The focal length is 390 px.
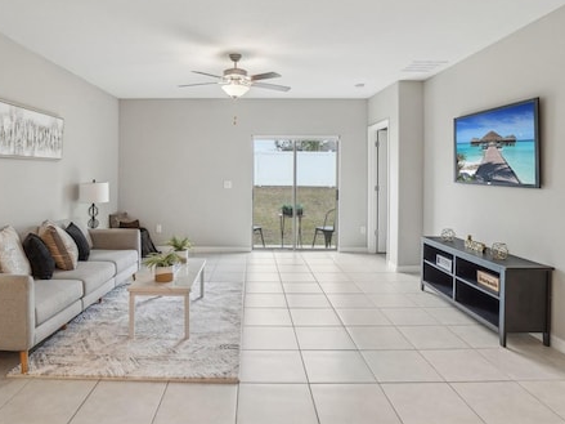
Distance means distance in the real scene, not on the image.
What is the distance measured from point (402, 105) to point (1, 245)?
5103mm

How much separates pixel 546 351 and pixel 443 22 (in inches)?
112

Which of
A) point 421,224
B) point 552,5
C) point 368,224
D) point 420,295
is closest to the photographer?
point 552,5

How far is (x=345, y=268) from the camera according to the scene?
6000mm

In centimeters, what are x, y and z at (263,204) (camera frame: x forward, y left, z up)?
(714, 37, 15)

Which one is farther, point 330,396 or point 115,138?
point 115,138

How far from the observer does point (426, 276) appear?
4.89 m

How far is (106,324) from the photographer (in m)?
3.53

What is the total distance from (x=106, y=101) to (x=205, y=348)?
15.6 feet

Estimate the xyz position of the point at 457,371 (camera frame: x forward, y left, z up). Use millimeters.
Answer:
(2946, -1222, -1121)

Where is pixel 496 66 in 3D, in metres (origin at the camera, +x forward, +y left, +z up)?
(4.03, -2.10, 1.45)

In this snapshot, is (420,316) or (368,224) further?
(368,224)

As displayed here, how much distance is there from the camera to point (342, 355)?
3.13 metres

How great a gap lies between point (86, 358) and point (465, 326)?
129 inches

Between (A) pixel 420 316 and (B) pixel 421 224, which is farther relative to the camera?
(B) pixel 421 224

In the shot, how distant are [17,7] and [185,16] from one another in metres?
1.32

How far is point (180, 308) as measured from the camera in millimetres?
3964

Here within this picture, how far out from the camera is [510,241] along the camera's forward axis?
392 centimetres

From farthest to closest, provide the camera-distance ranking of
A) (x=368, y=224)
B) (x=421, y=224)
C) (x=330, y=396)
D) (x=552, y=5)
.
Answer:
1. (x=368, y=224)
2. (x=421, y=224)
3. (x=552, y=5)
4. (x=330, y=396)

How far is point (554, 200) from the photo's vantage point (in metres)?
3.36

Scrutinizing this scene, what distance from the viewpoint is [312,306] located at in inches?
168

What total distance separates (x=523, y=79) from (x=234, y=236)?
484cm

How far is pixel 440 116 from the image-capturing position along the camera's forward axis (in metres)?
5.20
